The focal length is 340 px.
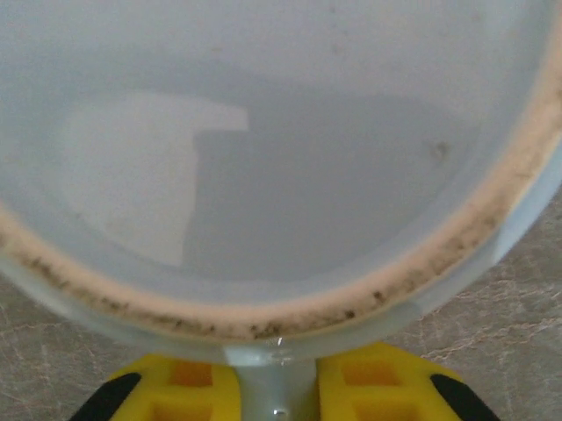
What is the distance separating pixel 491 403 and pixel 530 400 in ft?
0.050

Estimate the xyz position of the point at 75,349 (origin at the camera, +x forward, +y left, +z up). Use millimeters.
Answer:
(142, 87, -59)

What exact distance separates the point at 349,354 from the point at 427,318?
0.258ft

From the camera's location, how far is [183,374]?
0.067 metres

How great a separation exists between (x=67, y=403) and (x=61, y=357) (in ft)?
0.069

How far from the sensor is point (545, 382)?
0.135m

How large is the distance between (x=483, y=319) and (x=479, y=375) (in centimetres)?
2.4

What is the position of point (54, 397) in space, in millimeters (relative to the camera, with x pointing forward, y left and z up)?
(145, 98, -81)

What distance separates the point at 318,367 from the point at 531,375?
120 millimetres

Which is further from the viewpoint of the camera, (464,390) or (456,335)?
(456,335)

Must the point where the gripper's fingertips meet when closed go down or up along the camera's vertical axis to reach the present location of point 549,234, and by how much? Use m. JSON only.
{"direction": "up", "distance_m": 0.025}

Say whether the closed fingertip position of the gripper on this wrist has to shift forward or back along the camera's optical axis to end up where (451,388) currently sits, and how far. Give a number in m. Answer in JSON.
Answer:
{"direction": "back", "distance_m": 0.035}

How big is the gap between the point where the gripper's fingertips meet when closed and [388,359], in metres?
0.032

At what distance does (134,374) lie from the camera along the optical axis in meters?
0.063

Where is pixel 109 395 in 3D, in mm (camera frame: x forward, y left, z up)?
(57, 29, -31)

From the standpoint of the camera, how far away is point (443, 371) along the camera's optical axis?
6.4 cm

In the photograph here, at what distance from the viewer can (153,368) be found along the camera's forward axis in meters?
0.065

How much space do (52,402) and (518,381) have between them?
19.3 centimetres

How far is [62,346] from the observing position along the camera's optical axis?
0.142 metres

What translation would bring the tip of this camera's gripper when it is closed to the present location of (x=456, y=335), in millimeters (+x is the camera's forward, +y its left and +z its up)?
(41, -67, -15)

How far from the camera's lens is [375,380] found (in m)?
0.070

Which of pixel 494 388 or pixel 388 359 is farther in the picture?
pixel 494 388

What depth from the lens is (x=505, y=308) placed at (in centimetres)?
13.2

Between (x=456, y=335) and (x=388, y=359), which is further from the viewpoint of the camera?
(x=456, y=335)

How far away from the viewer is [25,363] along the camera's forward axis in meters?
0.144
